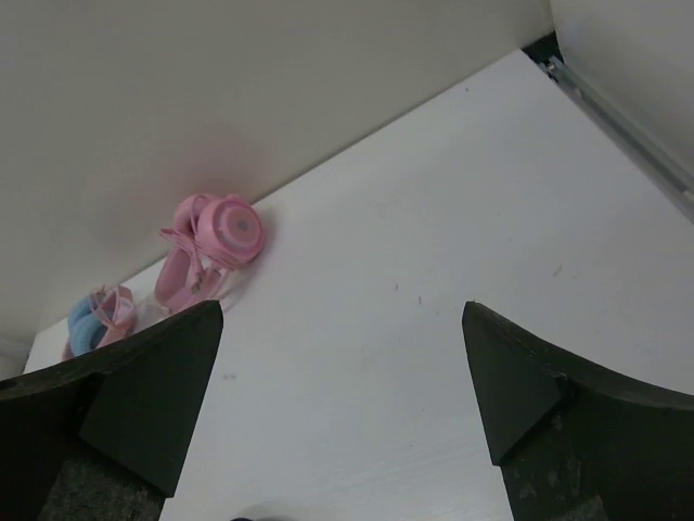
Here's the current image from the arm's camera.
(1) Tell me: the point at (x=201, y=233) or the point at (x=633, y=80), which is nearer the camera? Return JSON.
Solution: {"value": "point at (x=633, y=80)"}
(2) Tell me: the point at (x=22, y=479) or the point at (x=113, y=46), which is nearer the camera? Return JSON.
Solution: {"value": "point at (x=22, y=479)"}
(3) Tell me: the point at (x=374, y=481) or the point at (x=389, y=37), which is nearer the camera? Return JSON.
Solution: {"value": "point at (x=374, y=481)"}
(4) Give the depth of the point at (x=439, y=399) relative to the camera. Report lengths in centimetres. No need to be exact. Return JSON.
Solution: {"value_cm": 42}
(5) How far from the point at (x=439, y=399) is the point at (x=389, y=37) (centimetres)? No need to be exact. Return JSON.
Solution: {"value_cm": 47}
